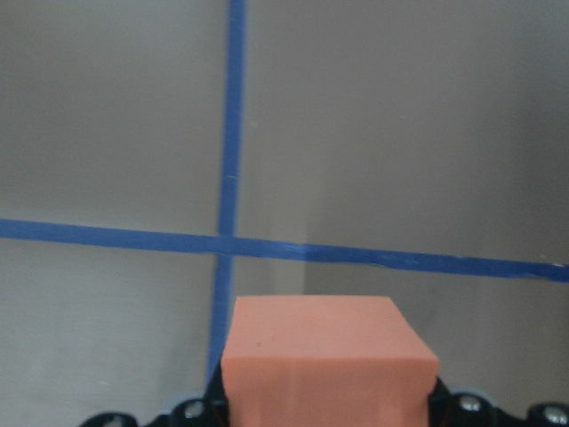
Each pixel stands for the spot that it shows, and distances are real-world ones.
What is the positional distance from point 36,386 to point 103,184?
0.115 m

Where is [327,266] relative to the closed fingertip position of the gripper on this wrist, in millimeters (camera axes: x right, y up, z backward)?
(11, 30, -66)

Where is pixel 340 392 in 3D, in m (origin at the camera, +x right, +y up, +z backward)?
(0.016, -0.053, -0.122)

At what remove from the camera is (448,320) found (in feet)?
0.747

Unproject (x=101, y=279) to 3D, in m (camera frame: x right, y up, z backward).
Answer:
(-0.100, -0.035, -0.223)

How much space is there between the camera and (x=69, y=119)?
0.223 metres

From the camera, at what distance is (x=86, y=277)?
0.732ft

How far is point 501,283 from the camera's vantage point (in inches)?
8.99

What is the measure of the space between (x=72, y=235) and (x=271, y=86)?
13.5cm

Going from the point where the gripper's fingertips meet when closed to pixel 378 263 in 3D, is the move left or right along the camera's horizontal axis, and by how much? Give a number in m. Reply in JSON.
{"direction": "right", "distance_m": 0.039}

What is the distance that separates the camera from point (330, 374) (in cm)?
12.2

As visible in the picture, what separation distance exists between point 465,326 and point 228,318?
0.131 metres

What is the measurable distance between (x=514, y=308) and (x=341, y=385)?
0.153m

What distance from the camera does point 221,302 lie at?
0.225 m

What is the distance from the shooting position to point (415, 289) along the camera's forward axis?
8.95 inches

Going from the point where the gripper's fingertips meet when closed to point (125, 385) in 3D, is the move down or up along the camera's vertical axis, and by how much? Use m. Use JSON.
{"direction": "down", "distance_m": 0.035}

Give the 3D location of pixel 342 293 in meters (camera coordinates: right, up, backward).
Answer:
(0.031, -0.043, -0.227)

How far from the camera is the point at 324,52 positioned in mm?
227

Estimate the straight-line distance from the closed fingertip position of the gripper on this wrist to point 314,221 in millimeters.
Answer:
85

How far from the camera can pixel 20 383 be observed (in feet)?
0.729

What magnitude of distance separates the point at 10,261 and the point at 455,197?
245 mm

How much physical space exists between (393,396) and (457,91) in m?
0.174
